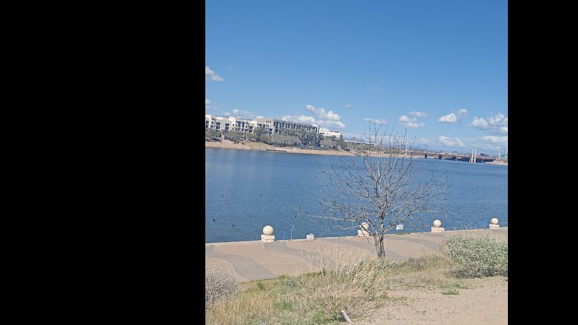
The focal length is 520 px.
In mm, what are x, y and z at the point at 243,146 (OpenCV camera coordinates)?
(-6614, -2362, 77209)

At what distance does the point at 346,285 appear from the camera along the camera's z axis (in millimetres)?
7284

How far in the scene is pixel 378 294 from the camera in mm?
7658

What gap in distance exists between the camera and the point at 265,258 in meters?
13.7

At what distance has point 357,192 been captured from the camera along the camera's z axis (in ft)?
44.0

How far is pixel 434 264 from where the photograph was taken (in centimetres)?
1112

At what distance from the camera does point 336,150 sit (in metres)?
23.0

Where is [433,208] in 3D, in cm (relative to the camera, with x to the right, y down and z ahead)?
(434, 139, 1522)

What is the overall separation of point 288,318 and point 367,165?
7.29 metres

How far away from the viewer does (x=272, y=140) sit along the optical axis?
7402 centimetres

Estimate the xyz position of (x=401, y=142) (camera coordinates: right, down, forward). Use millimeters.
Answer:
(3280, -604, 14993)

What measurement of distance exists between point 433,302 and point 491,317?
106cm

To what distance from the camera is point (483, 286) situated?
340 inches

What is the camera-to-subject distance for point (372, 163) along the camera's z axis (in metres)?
14.0
